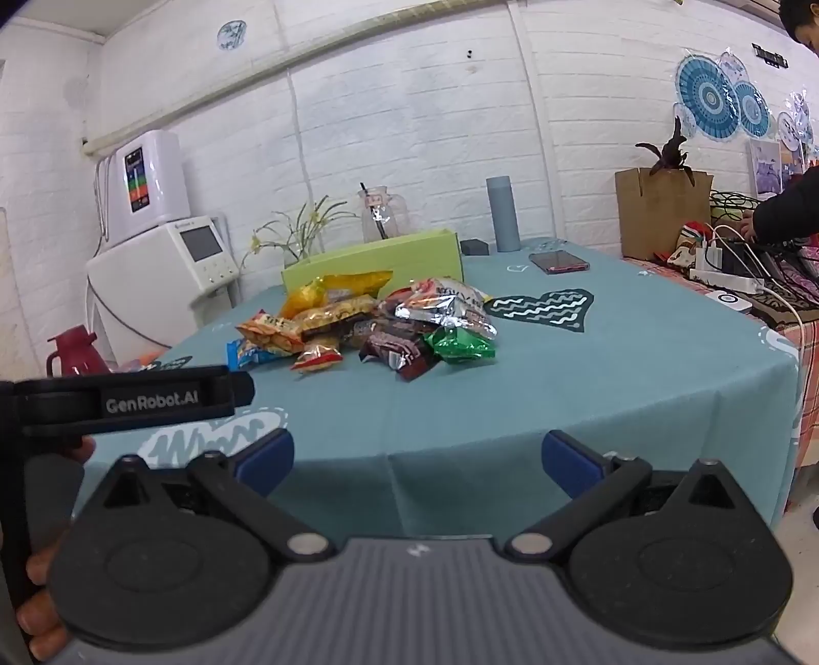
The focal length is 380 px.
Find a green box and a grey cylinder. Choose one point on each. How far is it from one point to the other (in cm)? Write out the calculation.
Green box: pixel (425, 255), depth ~ 57.9 cm
Grey cylinder: pixel (501, 201), depth ~ 86.6 cm
Difference in the image plane ~ 27.6 cm
Depth difference = 86.6 - 57.9 = 28.7 cm
Straight-line distance = sqrt(difference in the image plane**2 + depth difference**2) = sqrt(27.6**2 + 28.7**2) = 39.8 cm
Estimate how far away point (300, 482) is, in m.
0.248
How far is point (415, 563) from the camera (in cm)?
5.2
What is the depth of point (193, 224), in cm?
92.3
